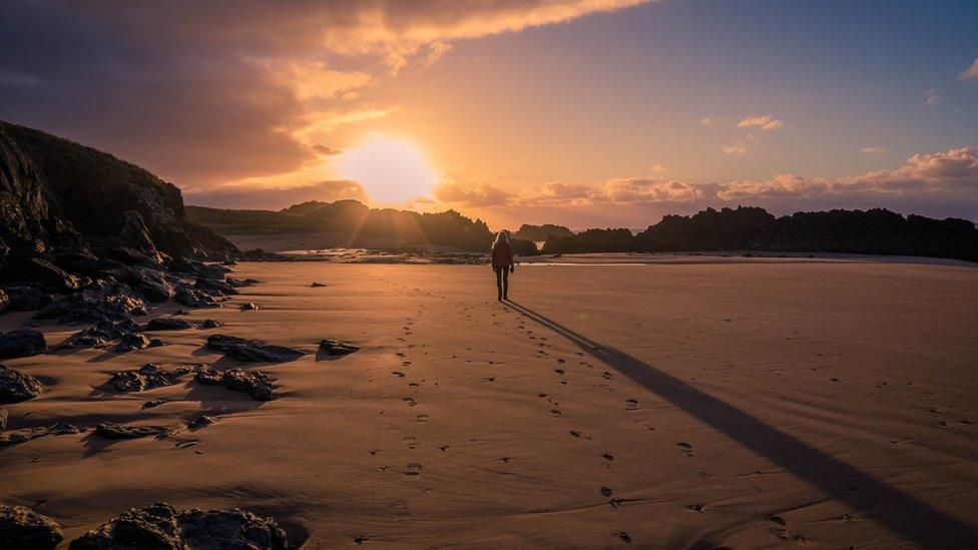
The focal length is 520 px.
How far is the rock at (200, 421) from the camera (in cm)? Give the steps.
Opposite edges: (187, 426), (215, 418)
Physical span ≈ 27.0 cm
Apparent span = √((215 - 187)² + (426 - 418)²) = 29 px
Distance from the camera = focal length × physical span / apparent span = 520 × 27.0 / 29 = 484.1 cm
